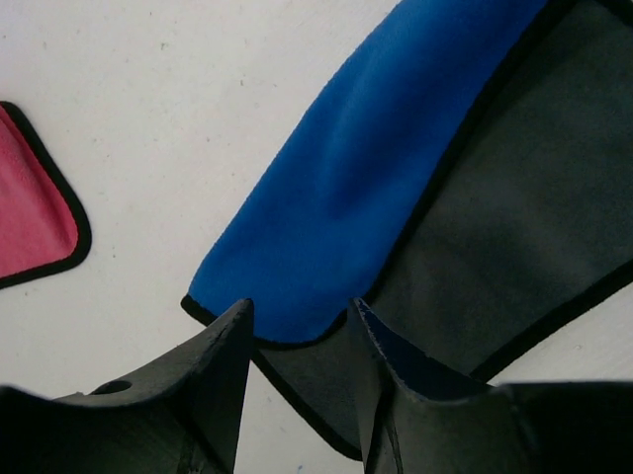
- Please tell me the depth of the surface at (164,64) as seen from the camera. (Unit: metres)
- 0.271 m
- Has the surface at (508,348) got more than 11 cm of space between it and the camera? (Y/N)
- Y
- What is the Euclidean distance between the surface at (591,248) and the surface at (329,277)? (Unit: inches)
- 5.5 in
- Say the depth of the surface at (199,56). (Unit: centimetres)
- 26.2 cm
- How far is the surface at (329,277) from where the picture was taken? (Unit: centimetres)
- 22.9 cm
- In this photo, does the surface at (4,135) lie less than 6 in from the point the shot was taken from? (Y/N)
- N
